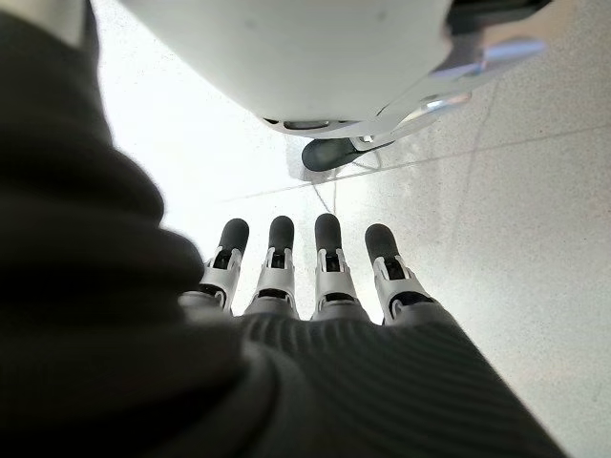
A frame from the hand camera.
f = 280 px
What is the Euclidean distance between the point at (578, 174) and the point at (576, 288)?
[A] 100 millimeters
[B] 55 millimeters
[C] 181 millimeters
[C]
Need depth of the point at (174, 91) from the camera.
[A] 1100 millimeters
[B] 554 millimeters
[B]
Determine the distance from the point at (577, 67) to the point at (532, 257).
[A] 292 millimeters
[B] 156 millimeters
[A]
Estimate depth: the point at (469, 105).
[A] 723 millimeters
[B] 282 millimeters
[C] 451 millimeters
[D] 1159 millimeters
[C]
Give me the range from the camera to the point at (578, 174).
[A] 738 millimeters
[B] 422 millimeters
[B]
the depth at the point at (576, 288)?
[A] 274 millimeters
[B] 169 millimeters
[C] 444 millimeters
[C]
